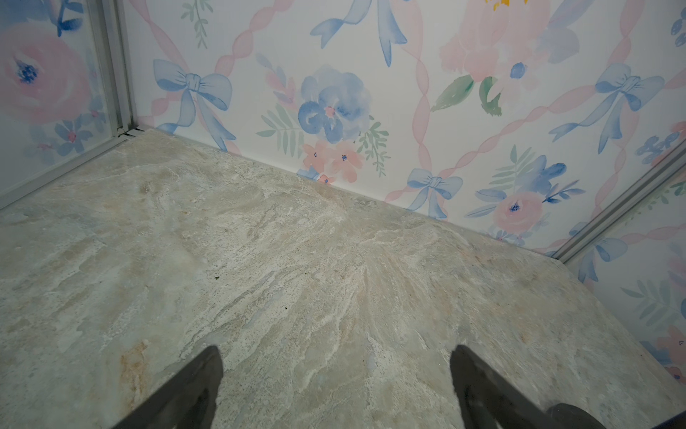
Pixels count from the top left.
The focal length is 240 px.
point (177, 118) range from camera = 0.500 meters
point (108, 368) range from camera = 0.201 meters
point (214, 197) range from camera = 0.398 meters
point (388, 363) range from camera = 0.290 meters
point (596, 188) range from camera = 0.646 meters
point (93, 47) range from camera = 0.397 meters
